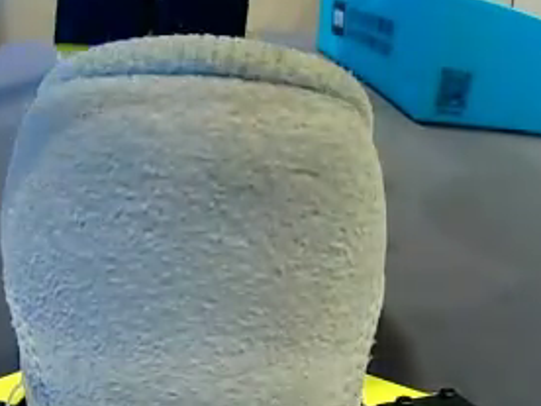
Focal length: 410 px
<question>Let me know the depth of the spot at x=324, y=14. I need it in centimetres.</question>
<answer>The spot at x=324, y=14 sits about 63.5 centimetres away.</answer>
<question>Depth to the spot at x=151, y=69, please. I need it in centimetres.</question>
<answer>Depth: 4.8 centimetres.</answer>
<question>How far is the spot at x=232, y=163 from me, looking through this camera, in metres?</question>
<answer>The depth is 0.049 metres.</answer>
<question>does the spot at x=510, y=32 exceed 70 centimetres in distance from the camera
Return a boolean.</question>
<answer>False</answer>
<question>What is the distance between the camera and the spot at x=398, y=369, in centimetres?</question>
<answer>Looks like 15.1 centimetres.</answer>
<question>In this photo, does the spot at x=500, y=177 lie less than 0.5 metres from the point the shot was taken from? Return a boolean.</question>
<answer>True</answer>
